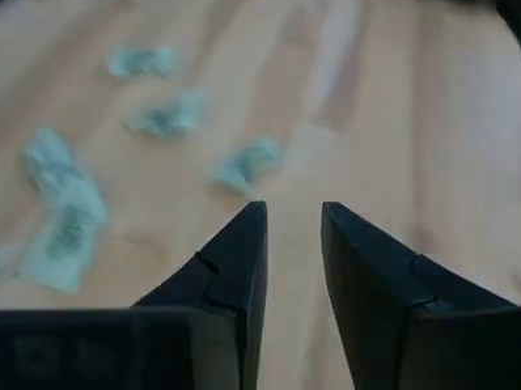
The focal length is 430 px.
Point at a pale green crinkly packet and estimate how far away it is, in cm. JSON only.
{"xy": [258, 156], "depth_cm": 30.2}
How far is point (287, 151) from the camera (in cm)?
31.5
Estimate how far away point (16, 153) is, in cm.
27.3
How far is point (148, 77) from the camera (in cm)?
33.8
